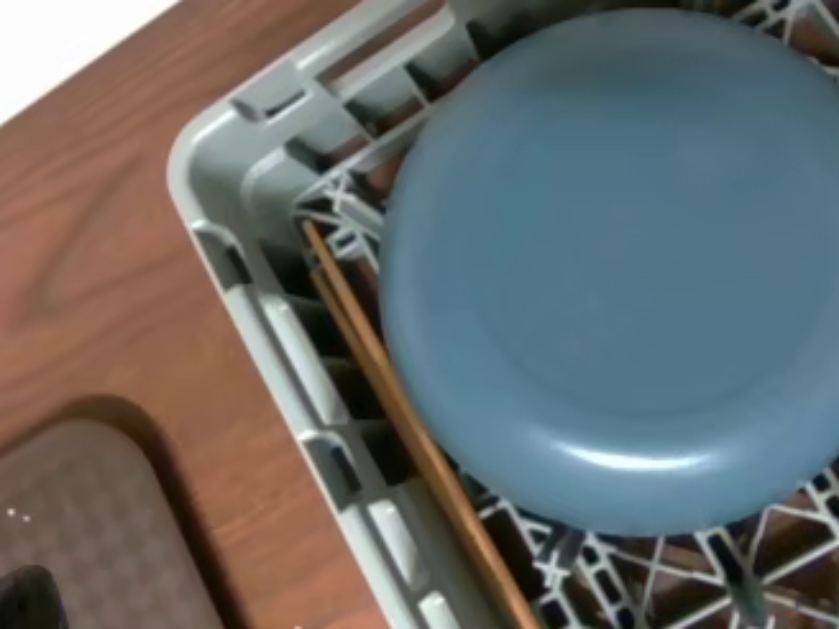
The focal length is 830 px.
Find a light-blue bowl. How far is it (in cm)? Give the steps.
Location: (653, 267)
Edges: (648, 11), (648, 533)
Apparent size = 533 − 11 = 522 px
True size ≈ 18.1 cm
Depth = focal length × true size / apparent size = 830 × 18.1 / 522 = 28.8 cm
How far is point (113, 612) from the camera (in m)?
0.420
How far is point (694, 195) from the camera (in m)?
0.270
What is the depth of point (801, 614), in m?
0.346
